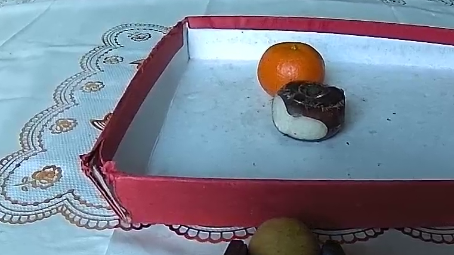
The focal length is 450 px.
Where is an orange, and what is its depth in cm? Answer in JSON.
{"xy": [289, 61], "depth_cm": 27.2}
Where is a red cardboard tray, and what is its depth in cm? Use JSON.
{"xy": [190, 147], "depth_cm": 24.2}
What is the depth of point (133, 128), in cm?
22.2
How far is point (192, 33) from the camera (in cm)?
32.7
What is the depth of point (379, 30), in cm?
33.6
